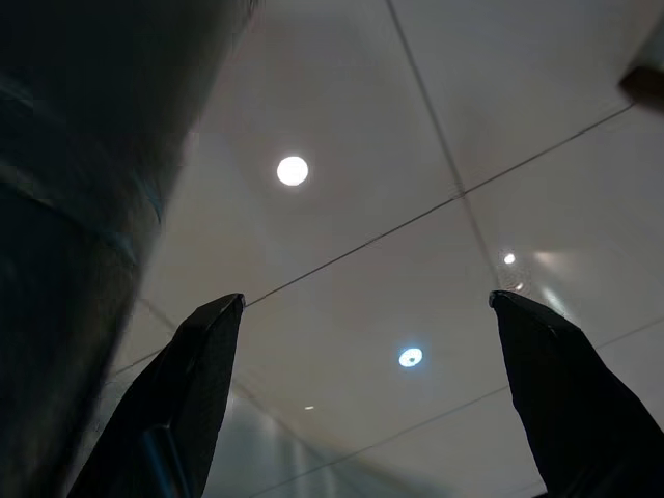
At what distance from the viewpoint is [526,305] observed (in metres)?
0.099

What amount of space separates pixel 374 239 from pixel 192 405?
0.761m

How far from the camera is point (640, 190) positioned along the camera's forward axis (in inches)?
32.09

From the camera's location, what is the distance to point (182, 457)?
0.231ft

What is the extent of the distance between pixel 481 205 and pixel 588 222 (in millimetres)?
221

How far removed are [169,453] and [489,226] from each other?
2.738ft

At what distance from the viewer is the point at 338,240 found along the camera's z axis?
0.824 m

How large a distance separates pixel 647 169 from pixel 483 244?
0.330m

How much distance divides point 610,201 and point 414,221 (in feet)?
1.251

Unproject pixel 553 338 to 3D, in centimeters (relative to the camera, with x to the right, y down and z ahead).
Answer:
(4.4, 1.9, 8.4)

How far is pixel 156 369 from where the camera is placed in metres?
0.078

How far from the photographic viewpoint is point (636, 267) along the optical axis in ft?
2.899

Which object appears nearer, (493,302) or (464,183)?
(493,302)

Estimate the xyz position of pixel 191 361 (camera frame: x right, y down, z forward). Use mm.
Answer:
(-26, 22, 79)

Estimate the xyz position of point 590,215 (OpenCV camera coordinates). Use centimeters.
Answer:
(50.6, -5.5, 83.0)

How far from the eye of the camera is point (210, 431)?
0.085 meters

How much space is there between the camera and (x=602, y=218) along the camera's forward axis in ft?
2.732

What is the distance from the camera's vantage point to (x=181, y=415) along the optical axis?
0.230 feet

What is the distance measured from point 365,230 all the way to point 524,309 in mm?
726
